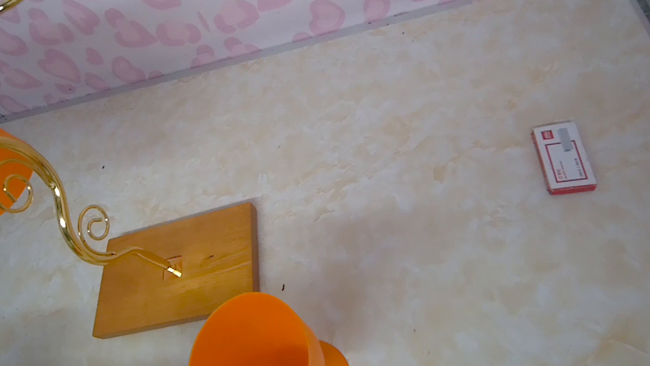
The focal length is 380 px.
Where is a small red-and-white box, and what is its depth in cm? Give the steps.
Location: (563, 156)
Edges: (553, 123), (574, 192)
Size in the image = sqrt((574 - 553)^2 + (192 - 123)^2) = 72 px
Actual size: about 7.3 cm
Depth = focal length * actual size / size in the image = 380 * 7.3 / 72 = 38.5 cm
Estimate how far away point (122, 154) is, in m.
0.621
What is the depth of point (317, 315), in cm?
40.5
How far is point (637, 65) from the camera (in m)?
0.414
